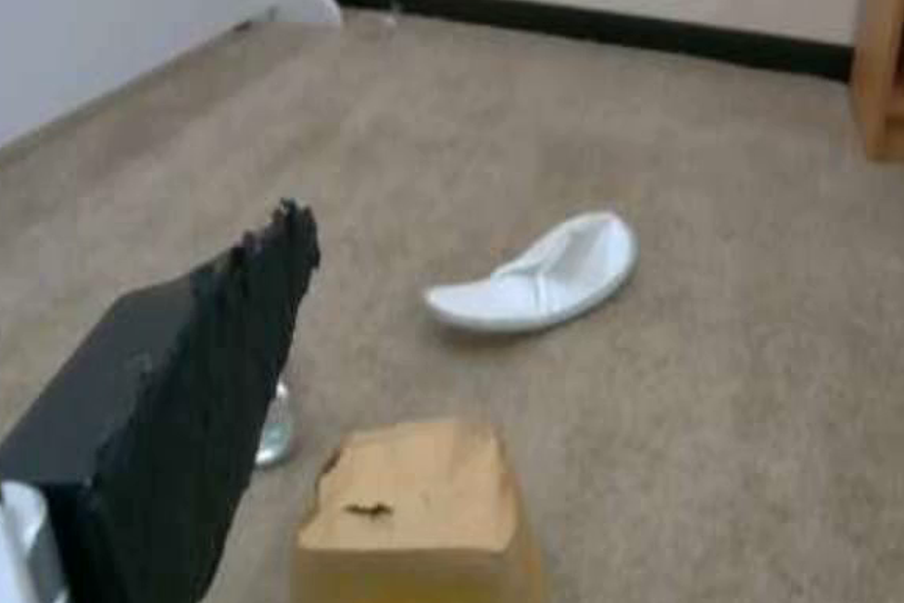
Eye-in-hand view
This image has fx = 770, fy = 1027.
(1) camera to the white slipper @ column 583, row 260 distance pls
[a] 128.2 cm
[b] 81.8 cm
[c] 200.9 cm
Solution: [b] 81.8 cm
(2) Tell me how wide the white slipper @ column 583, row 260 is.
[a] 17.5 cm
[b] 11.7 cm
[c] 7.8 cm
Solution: [c] 7.8 cm
